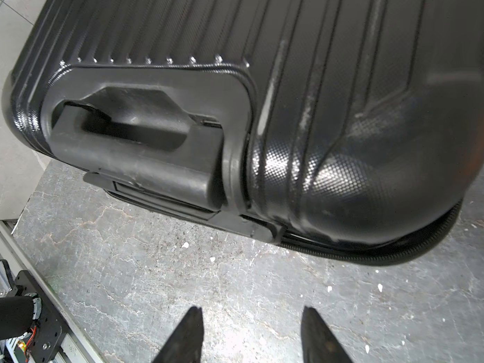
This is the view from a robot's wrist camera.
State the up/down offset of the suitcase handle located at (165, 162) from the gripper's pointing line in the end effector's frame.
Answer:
Estimate: 3.6 centimeters up.
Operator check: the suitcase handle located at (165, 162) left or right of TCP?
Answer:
I'd say left.
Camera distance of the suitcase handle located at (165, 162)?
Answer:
Close to 14.0 centimeters.
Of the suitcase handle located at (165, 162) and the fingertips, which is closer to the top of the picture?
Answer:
The suitcase handle located at (165, 162) is nearer the top of the picture than the fingertips.
